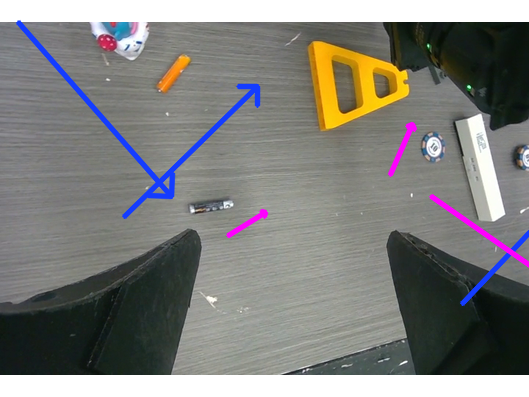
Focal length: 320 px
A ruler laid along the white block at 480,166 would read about 150mm.
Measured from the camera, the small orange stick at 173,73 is 297mm away.
